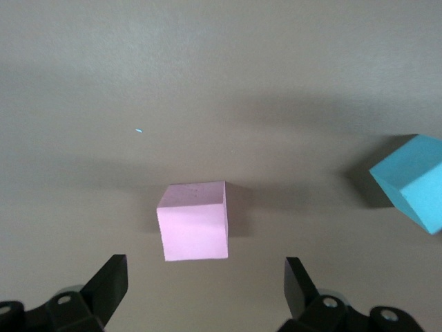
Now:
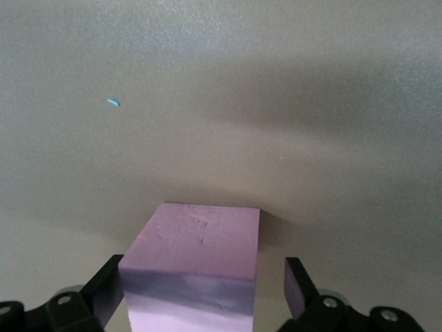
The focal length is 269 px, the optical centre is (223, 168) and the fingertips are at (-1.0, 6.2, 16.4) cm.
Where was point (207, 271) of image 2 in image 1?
[201, 204]
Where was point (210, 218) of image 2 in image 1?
[198, 187]
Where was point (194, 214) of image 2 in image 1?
[189, 187]
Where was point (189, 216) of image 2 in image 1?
[186, 188]
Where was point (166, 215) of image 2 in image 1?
[173, 189]
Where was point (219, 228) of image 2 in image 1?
[204, 190]
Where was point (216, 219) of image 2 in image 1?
[201, 187]
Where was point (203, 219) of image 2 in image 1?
[194, 188]
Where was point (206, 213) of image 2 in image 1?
[195, 186]
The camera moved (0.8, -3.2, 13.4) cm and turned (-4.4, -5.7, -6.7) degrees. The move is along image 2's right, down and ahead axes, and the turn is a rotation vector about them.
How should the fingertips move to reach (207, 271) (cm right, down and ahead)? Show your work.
Same point in image 1: (201, 204)
Lens distortion: small
With the camera's turn undone = (201, 204) rotated by (4.4, 5.7, 6.7) degrees = (225, 182)
Shift in y = 182 - 271 = -89 px
Pixels from centre = 182 - 168 = 14 px
Depth = (focal length * move down - pixels from centre * move ahead) / shift = (269 * (-3.2) - 14 * 13.4) / (-89) = (-860.8 - 187.6) / (-89) = -1048.4 / (-89) = 11.8 cm
Right of the camera = (x - centre x) * depth / focal length = (207 - 223) * 11.8 / 269 = -0.7 cm
Down from the camera = (y - centre y) * depth / focal length = (271 - 168) * 11.8 / 269 = 4.5 cm
From the fingertips = (right, down, depth) - fingertips = (-0.7, 4.5, 11.8) - (-1.0, 6.2, 16.4) = (0.3, -1.7, -4.6) cm
Between the fingers? no
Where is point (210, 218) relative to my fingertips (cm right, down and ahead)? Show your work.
Same point in image 1: (198, 187)
Lens distortion: small
With the camera's turn undone = (198, 187) rotated by (4.4, 5.7, 6.7) degrees = (224, 165)
Shift in y = 165 - 218 = -53 px
Pixels from centre = 165 - 168 = -3 px
Depth = (focal length * move down - pixels from centre * move ahead) / shift = (269 * (-3.2) - (-3) * 13.4) / (-53) = (-860.8 - (-40.2)) / (-53) = -820.6 / (-53) = 15.5 cm
Right of the camera = (x - centre x) * depth / focal length = (210 - 223) * 15.5 / 269 = -0.7 cm
Down from the camera = (y - centre y) * depth / focal length = (218 - 168) * 15.5 / 269 = 2.9 cm
From the fingertips = (right, down, depth) - fingertips = (-0.7, 2.9, 15.5) - (-1.0, 6.2, 16.4) = (0.3, -3.3, -0.9) cm
Between the fingers? no
